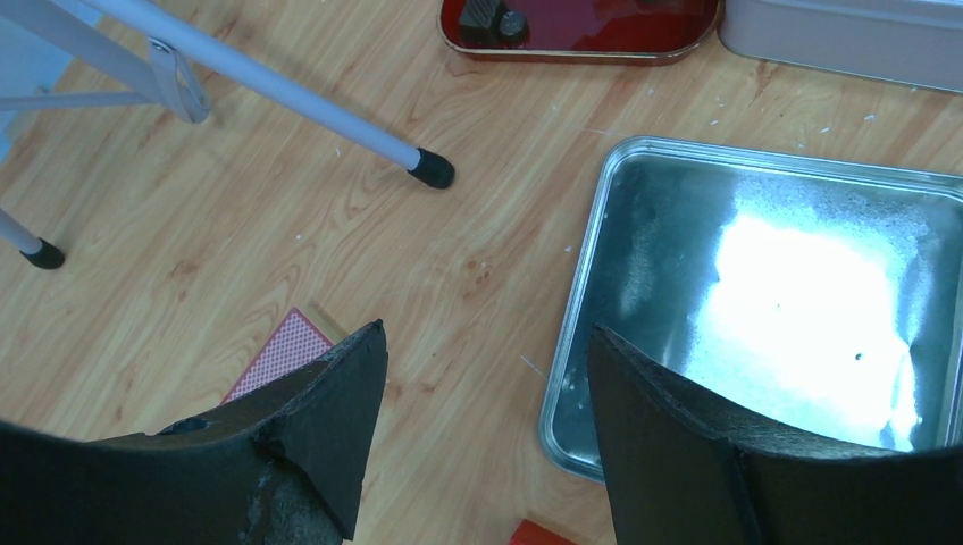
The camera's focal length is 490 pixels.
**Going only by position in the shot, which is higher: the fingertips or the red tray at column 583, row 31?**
The red tray at column 583, row 31.

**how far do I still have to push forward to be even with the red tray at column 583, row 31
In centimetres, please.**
22.5

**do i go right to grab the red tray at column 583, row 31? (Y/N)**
Y.

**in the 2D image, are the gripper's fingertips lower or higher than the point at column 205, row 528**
Higher.

